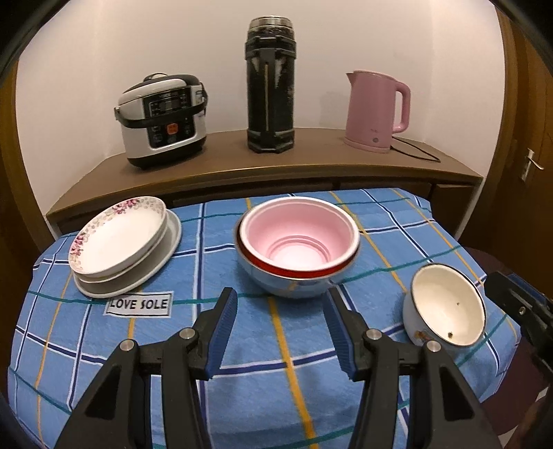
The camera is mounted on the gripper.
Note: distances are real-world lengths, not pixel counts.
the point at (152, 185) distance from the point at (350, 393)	42.2 centimetres
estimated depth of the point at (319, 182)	42.0 centimetres
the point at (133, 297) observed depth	20.2 centimetres
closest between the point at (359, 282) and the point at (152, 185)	the point at (359, 282)
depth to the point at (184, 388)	4.8 centimetres
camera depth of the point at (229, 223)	30.9 centimetres
